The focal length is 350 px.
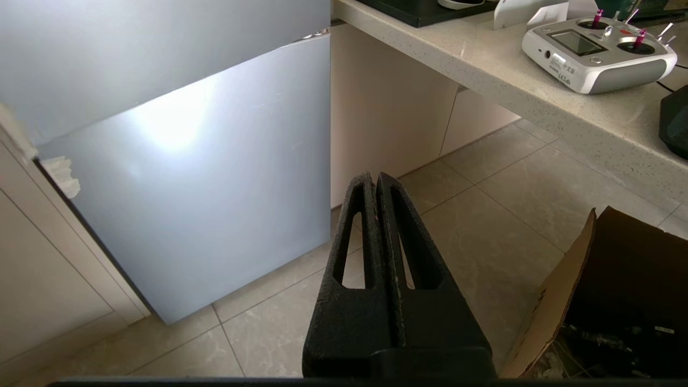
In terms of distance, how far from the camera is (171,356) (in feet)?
3.420

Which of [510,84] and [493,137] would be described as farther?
[493,137]

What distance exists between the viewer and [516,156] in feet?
5.705

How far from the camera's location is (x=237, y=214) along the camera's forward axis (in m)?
0.958

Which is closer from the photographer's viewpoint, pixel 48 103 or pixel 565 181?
pixel 48 103

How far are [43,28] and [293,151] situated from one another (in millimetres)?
544

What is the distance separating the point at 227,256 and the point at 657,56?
103.3cm

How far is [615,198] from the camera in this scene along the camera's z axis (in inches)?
60.69

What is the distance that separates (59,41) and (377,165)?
0.994m

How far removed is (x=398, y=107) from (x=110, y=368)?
3.971 ft

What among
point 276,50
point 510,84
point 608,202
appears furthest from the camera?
point 608,202

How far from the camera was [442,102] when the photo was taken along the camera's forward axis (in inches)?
53.01

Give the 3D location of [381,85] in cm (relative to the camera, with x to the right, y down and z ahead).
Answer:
(11.6, -33.3, 110.3)

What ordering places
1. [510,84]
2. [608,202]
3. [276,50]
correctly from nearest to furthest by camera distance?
1. [510,84]
2. [276,50]
3. [608,202]

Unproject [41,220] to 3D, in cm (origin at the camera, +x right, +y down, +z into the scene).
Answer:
(-66.4, 6.5, 75.6)

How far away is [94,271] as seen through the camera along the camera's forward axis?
35.65 inches

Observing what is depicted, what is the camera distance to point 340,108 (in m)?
1.057

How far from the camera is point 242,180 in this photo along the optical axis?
0.898 m

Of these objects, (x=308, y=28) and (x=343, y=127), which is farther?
(x=343, y=127)

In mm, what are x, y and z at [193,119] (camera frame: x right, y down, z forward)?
(-316, -149, 728)

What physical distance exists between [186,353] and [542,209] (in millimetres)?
1453

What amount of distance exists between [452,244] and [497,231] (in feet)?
0.688

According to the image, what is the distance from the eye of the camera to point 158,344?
1067 mm
